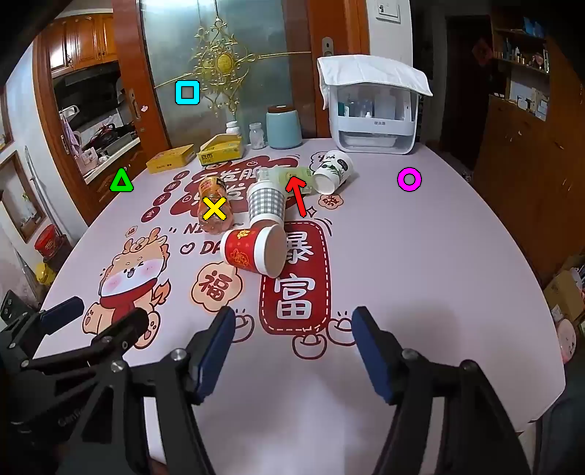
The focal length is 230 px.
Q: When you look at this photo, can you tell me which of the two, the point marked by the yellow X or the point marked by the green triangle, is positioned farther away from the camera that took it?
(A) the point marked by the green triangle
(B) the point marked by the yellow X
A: (A)
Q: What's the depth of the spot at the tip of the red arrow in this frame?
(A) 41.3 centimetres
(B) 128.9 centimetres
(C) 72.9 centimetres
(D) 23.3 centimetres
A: (A)
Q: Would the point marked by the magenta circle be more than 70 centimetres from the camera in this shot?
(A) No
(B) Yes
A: (A)
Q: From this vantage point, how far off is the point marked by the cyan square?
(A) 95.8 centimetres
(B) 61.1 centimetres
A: (B)
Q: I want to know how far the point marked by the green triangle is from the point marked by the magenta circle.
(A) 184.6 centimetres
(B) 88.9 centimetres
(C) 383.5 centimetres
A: (A)
